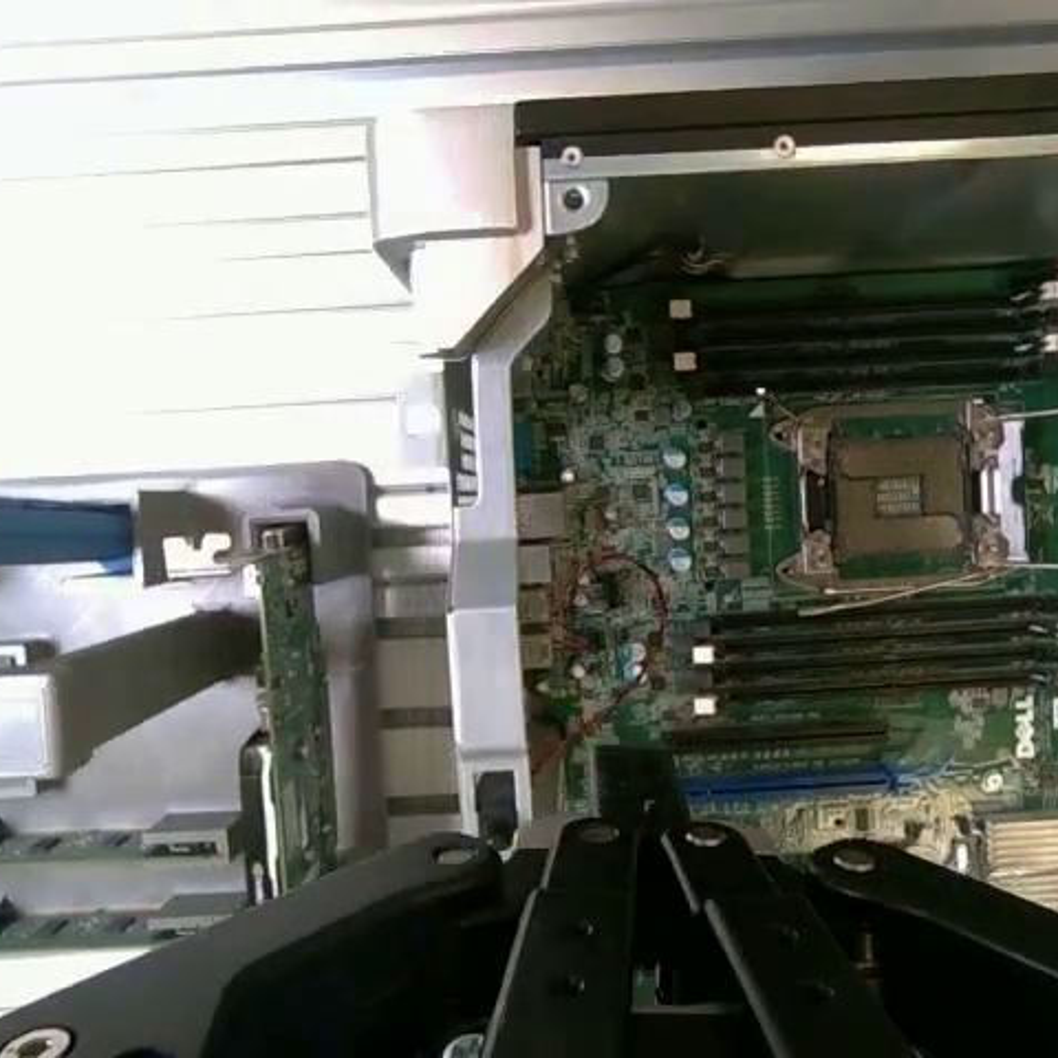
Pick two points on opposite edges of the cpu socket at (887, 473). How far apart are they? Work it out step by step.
Real size ~ 7.5 cm
Endpoints: (887, 404), (887, 587)
Size in pixels = 587 - 404 = 183 px
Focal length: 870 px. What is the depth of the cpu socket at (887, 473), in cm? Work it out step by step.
Distance from the camera = focal length * real size / size in pixels = 870 * 7.5 / 183 = 35.7 cm
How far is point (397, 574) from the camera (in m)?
0.378
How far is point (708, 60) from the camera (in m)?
0.364
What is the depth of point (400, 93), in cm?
36.6
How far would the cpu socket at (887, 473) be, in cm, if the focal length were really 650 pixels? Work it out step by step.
Distance from the camera = focal length * real size / size in pixels = 650 * 7.5 / 183 = 26.6 cm
